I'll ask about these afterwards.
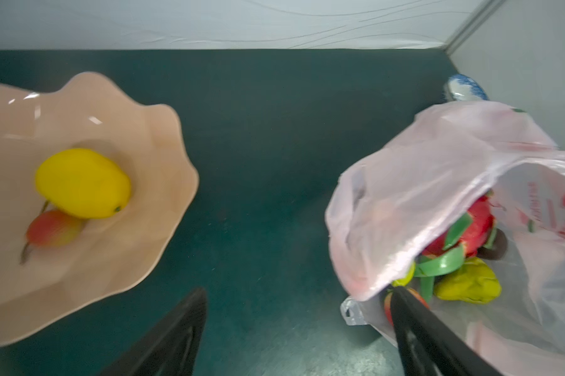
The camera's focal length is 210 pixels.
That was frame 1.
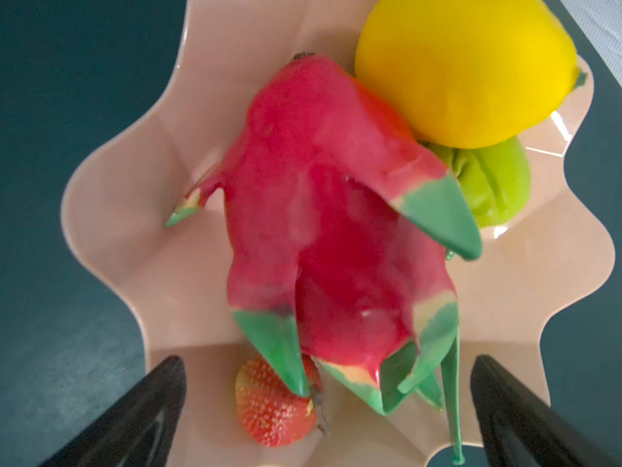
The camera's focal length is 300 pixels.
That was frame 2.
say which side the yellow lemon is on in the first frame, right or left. left
